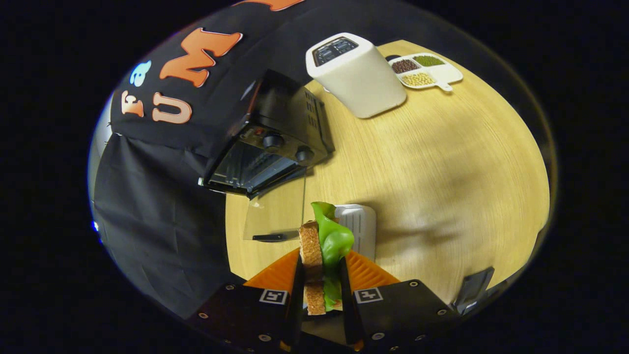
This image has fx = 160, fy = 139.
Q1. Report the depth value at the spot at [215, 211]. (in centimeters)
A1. The camera is 98 cm from the spot at [215, 211].

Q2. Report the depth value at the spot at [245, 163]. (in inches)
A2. That's 19 in.

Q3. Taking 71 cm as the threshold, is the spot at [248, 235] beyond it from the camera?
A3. no

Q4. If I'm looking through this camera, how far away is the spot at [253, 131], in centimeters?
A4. It's 22 cm away.

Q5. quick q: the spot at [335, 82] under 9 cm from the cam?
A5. no

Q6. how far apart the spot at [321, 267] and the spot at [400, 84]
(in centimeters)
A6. Close to 32 cm.

